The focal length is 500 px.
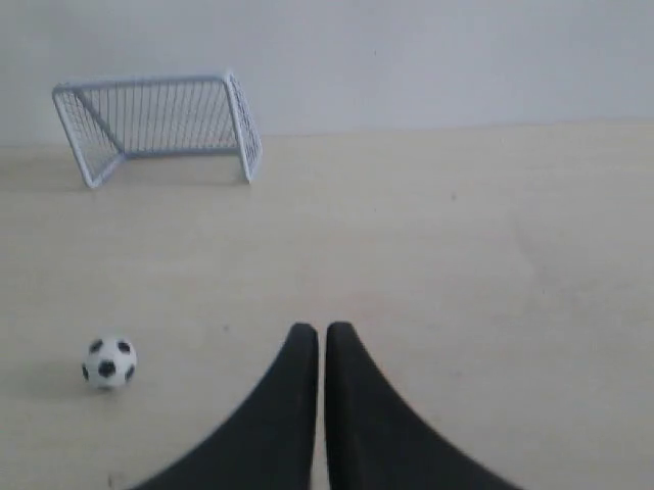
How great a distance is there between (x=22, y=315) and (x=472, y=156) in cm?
49.3

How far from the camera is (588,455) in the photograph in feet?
0.95

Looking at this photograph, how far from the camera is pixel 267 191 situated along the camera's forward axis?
0.58 m

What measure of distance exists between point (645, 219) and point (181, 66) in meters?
0.55

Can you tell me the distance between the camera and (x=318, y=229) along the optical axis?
0.51m

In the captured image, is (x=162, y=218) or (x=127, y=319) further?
(x=162, y=218)

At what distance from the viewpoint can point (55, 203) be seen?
601mm

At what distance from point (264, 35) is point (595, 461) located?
0.55 m

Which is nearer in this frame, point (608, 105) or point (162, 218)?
point (162, 218)

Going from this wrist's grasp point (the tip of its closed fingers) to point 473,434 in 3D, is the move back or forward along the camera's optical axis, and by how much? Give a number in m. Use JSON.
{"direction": "forward", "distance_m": 0.185}

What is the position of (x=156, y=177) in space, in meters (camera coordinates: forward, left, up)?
(0.636, 0.212, 0.060)

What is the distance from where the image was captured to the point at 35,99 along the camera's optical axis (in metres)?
0.70

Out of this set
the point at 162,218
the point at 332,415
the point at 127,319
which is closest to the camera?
the point at 332,415

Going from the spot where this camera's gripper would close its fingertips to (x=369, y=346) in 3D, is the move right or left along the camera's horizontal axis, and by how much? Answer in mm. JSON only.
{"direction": "right", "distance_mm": 33}

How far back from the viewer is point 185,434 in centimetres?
32.4

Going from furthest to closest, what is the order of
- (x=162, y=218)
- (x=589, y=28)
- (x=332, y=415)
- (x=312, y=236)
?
(x=589, y=28) → (x=162, y=218) → (x=312, y=236) → (x=332, y=415)

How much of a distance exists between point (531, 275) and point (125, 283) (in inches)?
13.97

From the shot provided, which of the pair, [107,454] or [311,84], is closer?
[107,454]

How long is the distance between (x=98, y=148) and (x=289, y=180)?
272 millimetres

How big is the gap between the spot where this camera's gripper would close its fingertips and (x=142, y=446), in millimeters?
254

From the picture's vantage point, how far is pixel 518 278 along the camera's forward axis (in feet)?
1.37

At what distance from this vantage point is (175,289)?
17.56 inches

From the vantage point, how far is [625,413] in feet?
1.01

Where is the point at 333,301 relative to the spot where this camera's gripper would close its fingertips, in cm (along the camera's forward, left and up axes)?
(29.3, -0.7, -3.2)

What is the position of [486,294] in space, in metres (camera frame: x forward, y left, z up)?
(0.404, -0.129, -0.056)

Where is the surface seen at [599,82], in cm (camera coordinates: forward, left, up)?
(62.1, -33.4, 17.4)

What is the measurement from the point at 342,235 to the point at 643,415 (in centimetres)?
27.5
